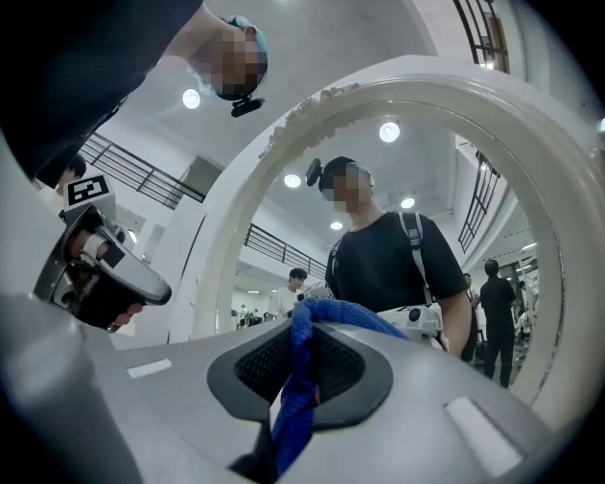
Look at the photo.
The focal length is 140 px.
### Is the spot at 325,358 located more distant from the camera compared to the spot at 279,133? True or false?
False.

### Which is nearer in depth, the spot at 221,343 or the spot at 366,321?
The spot at 221,343.

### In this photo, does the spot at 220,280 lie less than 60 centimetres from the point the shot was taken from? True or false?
True.

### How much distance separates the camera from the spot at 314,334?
8.9 centimetres.

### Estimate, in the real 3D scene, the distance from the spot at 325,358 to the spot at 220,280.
32.9 centimetres.

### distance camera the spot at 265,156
37.4 centimetres.

